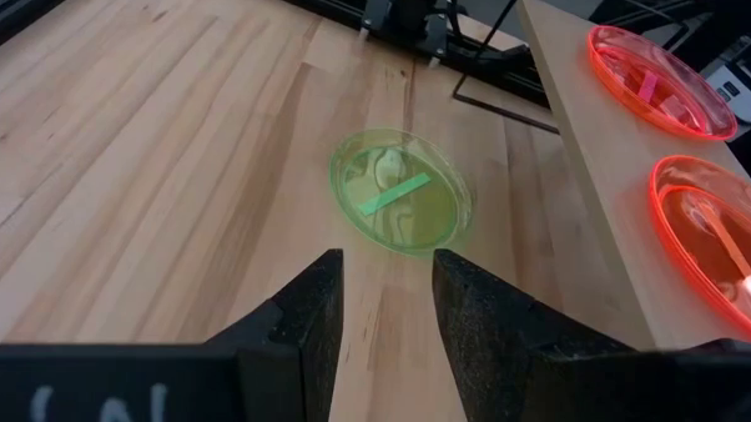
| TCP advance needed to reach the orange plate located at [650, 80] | 0.31 metres |
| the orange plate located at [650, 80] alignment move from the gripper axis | right: 0.27 metres and up: 0.03 metres |
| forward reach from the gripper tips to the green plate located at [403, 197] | 0.29 metres |
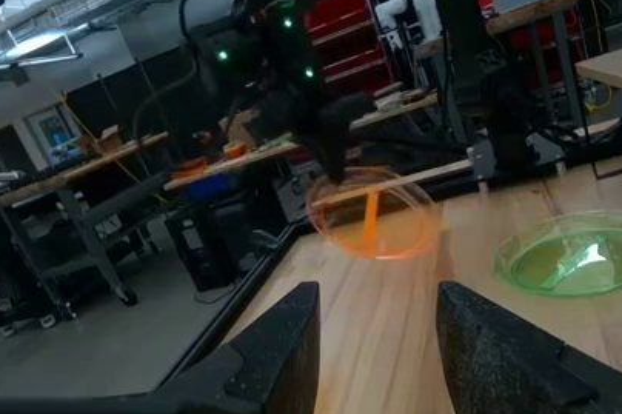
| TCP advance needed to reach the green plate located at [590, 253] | 0.34 metres |
